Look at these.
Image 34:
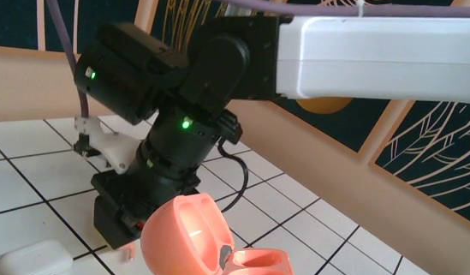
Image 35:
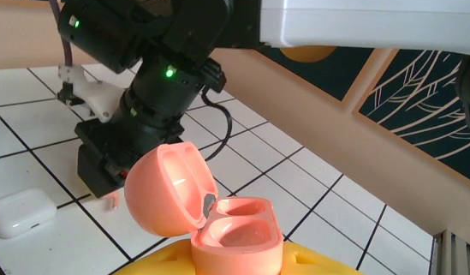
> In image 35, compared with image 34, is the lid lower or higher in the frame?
higher
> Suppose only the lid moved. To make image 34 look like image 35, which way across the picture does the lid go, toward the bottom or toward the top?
toward the top
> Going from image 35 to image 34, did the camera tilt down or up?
up
